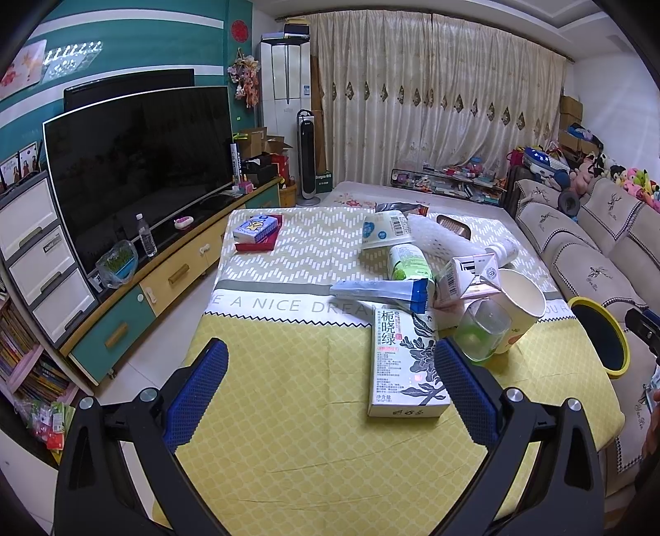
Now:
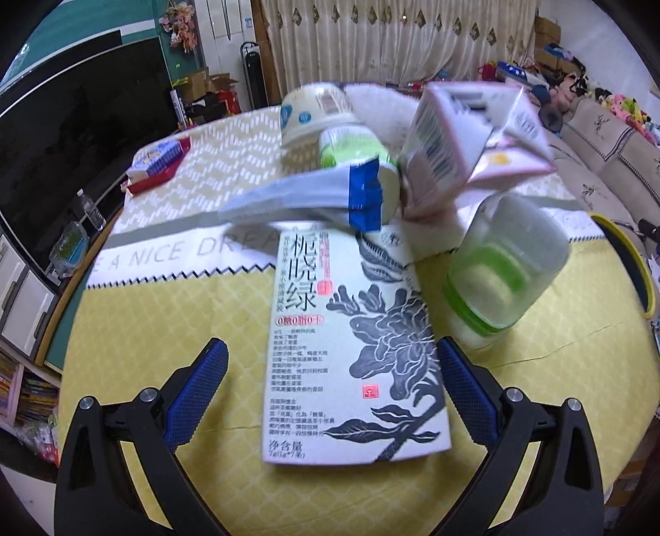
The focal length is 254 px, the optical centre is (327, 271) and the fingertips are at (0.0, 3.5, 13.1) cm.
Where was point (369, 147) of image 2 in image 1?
[422, 266]
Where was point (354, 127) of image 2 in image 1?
[412, 246]
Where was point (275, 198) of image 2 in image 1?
[373, 290]
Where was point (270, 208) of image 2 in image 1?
[369, 294]
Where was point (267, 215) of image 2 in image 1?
[363, 297]
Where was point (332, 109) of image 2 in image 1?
[399, 232]
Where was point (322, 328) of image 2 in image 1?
[398, 352]
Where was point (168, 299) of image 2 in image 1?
[294, 335]
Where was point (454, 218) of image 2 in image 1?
[459, 309]
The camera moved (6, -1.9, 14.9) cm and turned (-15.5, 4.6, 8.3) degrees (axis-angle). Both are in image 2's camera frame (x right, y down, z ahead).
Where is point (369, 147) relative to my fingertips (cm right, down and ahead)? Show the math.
Match in image 1: (422, 266)
Lens distortion: too large to triangulate
Depth: about 15.5 cm
Right of the camera: about 2.9 cm
Down from the camera: about -8.3 cm
Offset = (right, down, depth) - fingertips = (2.9, -8.3, 15.5) - (0.0, 3.5, 13.1) = (2.9, -11.8, 2.4) cm
Would closing now pinch that exact spot? no
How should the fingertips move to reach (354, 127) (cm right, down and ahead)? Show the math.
Match in image 1: (412, 246)
Lens distortion: too large to triangulate
Depth: about 19.1 cm
Right of the camera: about 2.3 cm
Down from the camera: about -12.3 cm
Offset = (right, down, depth) - fingertips = (2.3, -12.3, 19.1) - (0.0, 3.5, 13.1) = (2.3, -15.8, 6.0) cm
Would closing now pinch that exact spot? no
